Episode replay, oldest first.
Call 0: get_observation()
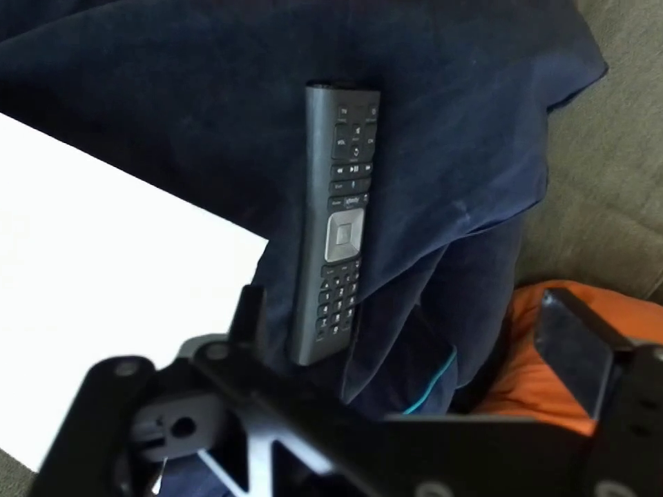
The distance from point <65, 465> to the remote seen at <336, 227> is 25.3 cm.
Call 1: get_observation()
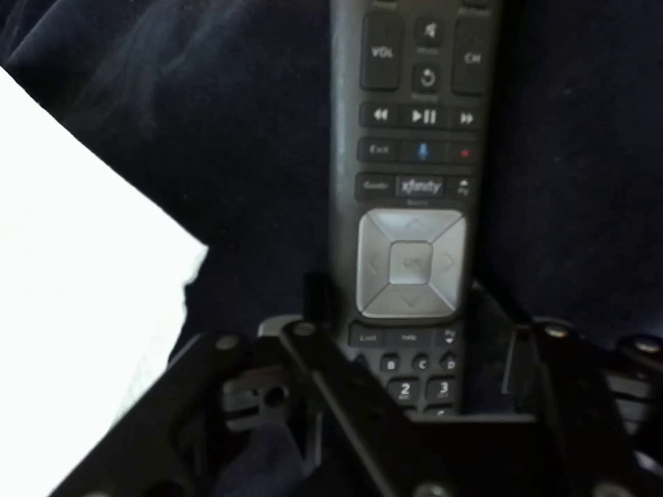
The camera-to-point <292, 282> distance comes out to 17.1 cm.
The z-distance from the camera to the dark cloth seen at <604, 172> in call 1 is 15.1 cm.
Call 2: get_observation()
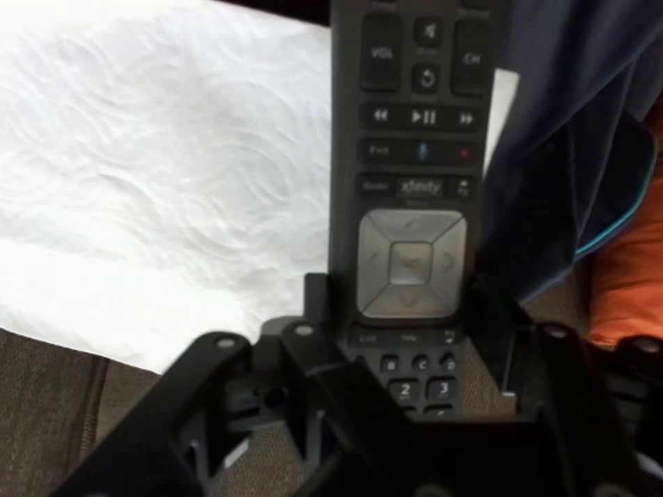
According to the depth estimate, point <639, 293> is 42.8 cm from the camera.
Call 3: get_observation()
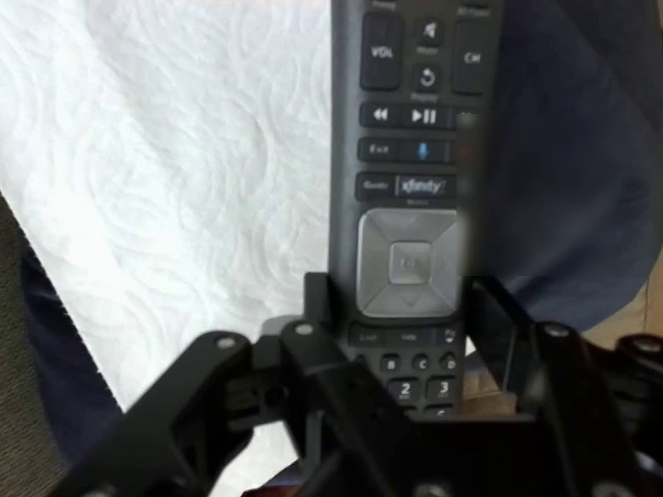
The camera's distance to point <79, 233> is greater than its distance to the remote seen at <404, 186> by 4.0 cm.
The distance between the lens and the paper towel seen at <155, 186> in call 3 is 19.8 cm.
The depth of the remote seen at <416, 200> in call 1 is 14.9 cm.
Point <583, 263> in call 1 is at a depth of 15.7 cm.
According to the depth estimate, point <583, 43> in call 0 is 40.0 cm from the camera.
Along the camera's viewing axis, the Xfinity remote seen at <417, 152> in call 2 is 14.6 cm out.
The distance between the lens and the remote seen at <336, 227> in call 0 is 32.4 cm.
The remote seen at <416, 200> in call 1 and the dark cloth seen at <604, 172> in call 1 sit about 5.5 cm from each other.
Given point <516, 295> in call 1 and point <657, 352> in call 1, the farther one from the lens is point <516, 295> in call 1.
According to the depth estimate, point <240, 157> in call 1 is 17.5 cm from the camera.
